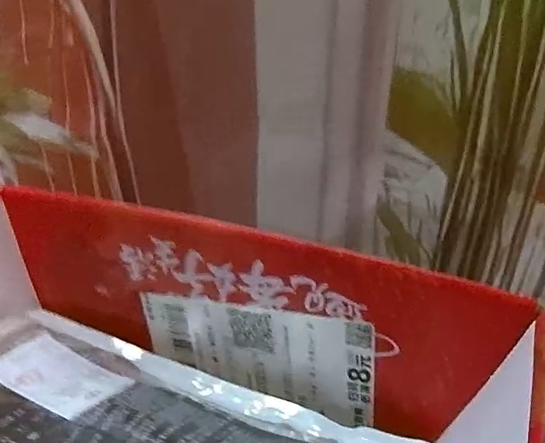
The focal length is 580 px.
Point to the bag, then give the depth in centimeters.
x=149, y=419, 25 cm
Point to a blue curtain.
no blue curtain in view
